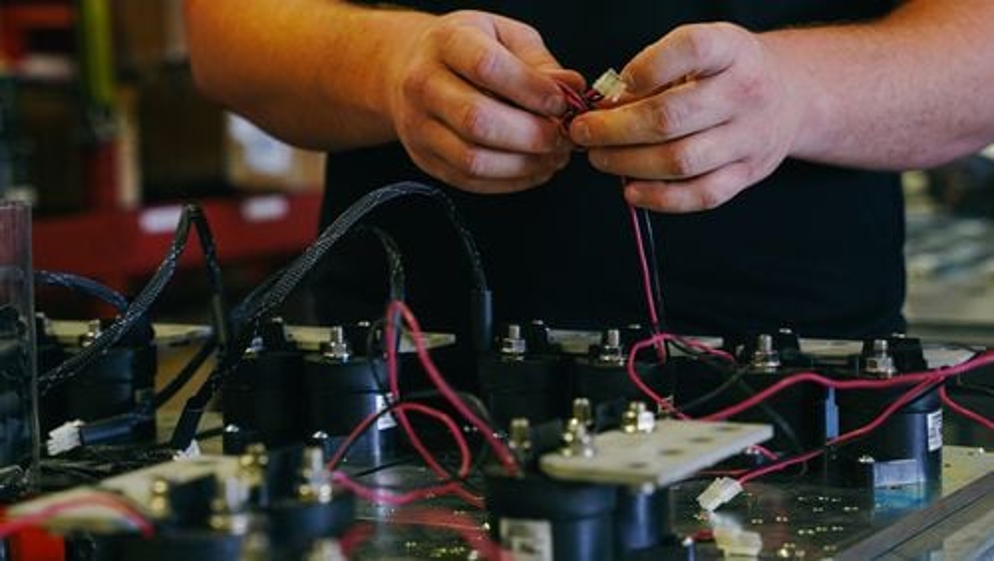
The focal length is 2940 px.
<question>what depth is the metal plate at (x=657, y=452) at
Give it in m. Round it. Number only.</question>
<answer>1.47</answer>
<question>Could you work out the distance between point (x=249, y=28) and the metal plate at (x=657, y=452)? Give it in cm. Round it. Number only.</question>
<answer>82</answer>
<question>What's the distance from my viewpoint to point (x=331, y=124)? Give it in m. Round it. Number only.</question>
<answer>2.12</answer>
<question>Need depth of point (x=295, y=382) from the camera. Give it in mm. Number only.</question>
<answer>1819</answer>
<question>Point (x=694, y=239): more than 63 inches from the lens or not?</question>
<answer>Yes</answer>
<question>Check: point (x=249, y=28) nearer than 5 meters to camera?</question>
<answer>Yes</answer>
